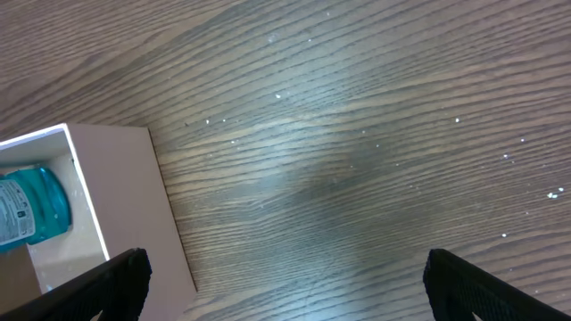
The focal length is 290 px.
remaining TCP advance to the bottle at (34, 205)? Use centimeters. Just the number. 16.3
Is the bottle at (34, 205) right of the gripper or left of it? left
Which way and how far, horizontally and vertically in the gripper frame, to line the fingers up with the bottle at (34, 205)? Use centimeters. left: 24.5; down: 8.7
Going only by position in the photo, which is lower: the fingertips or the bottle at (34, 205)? the fingertips
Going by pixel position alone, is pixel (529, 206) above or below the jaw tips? above
